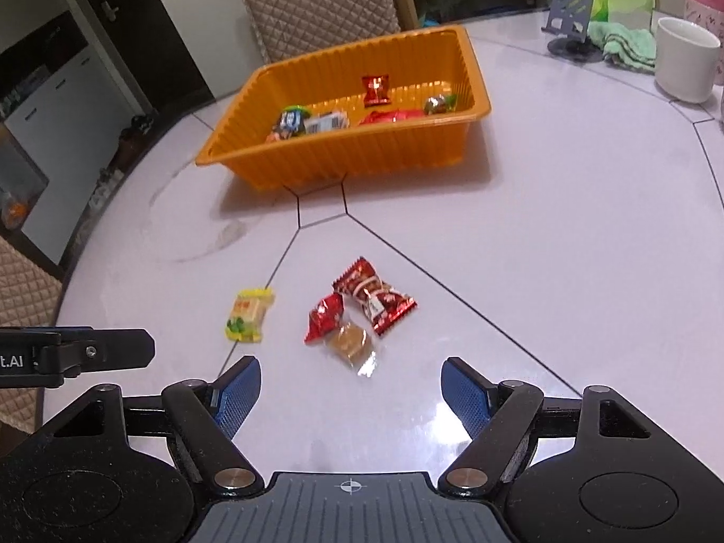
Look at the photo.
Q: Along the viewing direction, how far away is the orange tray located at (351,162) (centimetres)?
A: 35.7 cm
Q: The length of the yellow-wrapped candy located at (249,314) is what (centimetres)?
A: 4.5 cm
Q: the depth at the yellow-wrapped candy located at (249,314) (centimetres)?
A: 29.5 cm
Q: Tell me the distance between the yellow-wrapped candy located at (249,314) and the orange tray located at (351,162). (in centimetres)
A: 16.7 cm
